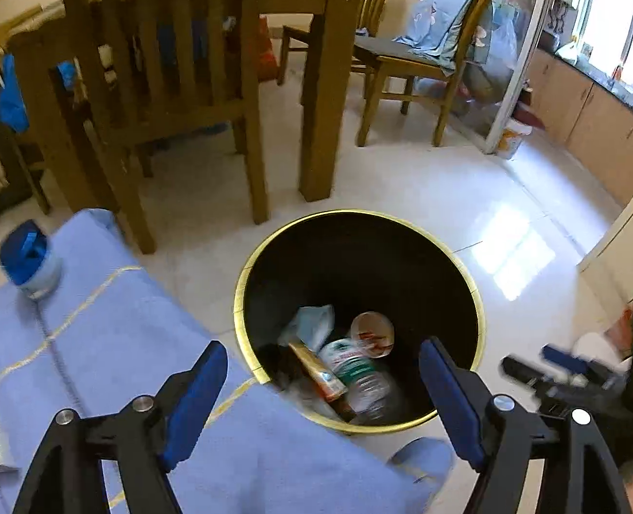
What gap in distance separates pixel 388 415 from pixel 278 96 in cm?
175.1

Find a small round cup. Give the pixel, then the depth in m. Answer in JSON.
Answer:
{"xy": [372, 333], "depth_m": 0.428}

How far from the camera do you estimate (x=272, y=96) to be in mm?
1581

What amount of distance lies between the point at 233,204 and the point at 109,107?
0.543 m

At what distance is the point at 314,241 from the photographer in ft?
1.126

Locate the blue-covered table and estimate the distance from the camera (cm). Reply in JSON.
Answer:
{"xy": [92, 349], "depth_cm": 17.3}

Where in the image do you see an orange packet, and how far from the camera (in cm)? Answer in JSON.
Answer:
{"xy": [317, 369], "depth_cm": 34.8}

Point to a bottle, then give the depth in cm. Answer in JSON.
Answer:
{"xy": [359, 369], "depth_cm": 34.2}

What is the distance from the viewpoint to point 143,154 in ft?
3.248

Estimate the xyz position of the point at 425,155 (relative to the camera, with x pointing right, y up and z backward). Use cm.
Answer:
(50.4, 47.6, -126.7)

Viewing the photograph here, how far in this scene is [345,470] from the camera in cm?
14.2

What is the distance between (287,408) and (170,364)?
8.5cm

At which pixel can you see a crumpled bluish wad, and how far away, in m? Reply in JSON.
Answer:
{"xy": [313, 326], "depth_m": 0.416}

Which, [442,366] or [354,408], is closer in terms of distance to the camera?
[442,366]

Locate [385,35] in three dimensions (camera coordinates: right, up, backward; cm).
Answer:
(44.6, 146.4, -152.6)

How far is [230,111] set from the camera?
593 mm

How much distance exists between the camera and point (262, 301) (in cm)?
31.7

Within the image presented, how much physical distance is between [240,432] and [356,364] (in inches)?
8.67

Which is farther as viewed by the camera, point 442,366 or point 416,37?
point 416,37

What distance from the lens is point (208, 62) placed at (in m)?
0.496

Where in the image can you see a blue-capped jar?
(28,262)

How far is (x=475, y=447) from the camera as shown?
0.188 feet

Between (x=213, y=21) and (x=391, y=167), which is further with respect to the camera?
(x=391, y=167)
